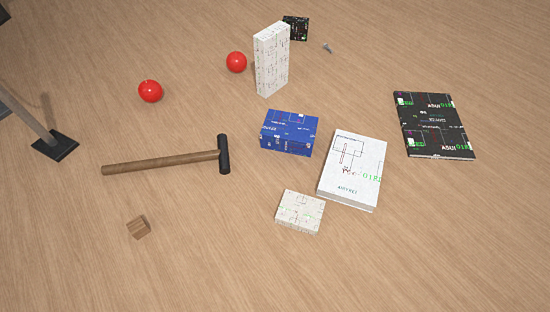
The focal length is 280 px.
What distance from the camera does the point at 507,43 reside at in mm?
1000

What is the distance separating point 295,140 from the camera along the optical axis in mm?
671

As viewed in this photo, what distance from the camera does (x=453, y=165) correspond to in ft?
2.28

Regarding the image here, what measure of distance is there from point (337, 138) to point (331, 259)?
0.955 ft

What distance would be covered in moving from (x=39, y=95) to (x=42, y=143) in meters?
0.23

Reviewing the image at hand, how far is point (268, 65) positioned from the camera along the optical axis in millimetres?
752

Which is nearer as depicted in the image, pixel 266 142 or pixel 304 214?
pixel 304 214

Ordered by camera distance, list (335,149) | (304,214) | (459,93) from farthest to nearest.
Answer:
(459,93)
(335,149)
(304,214)

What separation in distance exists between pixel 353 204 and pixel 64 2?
4.606 ft

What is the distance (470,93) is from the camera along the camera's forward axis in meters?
0.85

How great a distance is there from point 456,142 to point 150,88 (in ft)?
2.73

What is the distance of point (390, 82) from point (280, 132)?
43.4 centimetres

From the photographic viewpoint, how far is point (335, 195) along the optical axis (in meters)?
0.62

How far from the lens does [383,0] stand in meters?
1.18

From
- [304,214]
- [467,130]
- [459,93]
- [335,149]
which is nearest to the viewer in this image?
[304,214]

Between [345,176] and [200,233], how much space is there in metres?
0.34

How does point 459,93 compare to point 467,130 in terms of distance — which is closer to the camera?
point 467,130

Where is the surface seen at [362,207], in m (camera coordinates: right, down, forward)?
(0.195, 0.114, 0.622)

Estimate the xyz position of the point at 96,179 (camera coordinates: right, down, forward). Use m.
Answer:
(-0.427, 0.055, 0.675)

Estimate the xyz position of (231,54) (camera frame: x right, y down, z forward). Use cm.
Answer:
(-13.2, -31.0, 86.3)

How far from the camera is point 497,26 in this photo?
1.06 m

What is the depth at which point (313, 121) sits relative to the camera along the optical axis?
70.6 centimetres

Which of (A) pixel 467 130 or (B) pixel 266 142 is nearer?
(B) pixel 266 142
